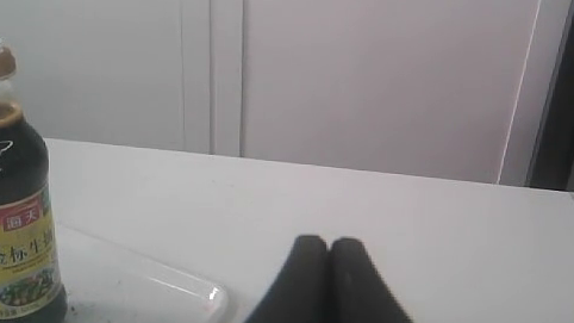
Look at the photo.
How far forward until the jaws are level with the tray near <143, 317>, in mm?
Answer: approx. 304 millimetres
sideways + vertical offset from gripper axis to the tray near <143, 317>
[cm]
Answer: left: 14.9 centimetres, down: 24.8 centimetres
